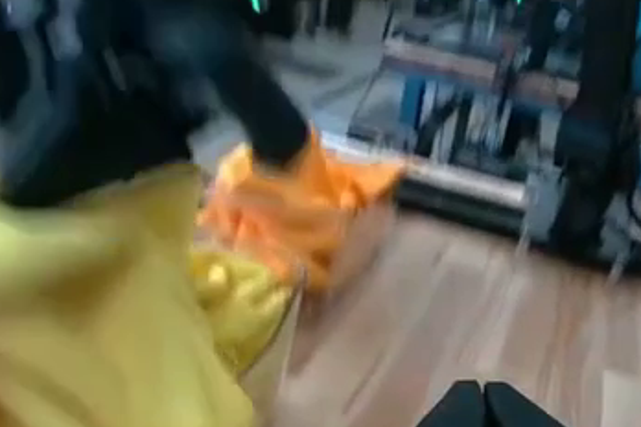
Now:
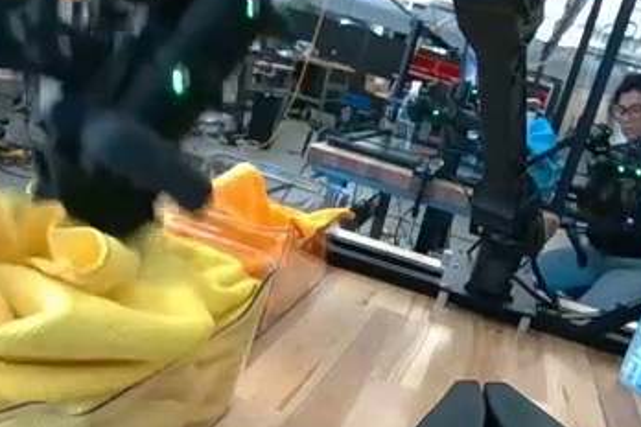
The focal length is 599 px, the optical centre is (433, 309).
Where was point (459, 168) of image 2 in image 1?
[548, 55]
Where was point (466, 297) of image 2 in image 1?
[550, 244]
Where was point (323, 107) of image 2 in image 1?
out of view
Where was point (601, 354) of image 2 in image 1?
out of view
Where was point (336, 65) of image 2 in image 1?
out of view
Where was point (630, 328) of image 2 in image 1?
out of view
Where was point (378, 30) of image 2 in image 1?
out of view
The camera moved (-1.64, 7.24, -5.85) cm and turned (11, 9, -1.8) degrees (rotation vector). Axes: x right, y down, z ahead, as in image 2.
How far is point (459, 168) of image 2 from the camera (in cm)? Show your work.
Same point in image 1: (548, 55)
Lens distortion: small
Corrected for the turn = (548, 55) rotated by (-11, -9, 1.8) degrees = (454, 187)
Shift in y = 187 − 168 = 19 px
Pixels from centre = 187 − 309 = -122 px
Depth = (focal length × move down − pixels from centre × move ahead) ÷ shift = (599 × 7.24 − (-122) × (-5.85)) ÷ 19 = (4336.76 − 713.7) ÷ 19 = 3623.06 ÷ 19 = 190.7 cm
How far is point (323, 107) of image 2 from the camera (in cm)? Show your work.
Same point in image 1: out of view, so can't triangulate
Depth ≈ 411.8 cm
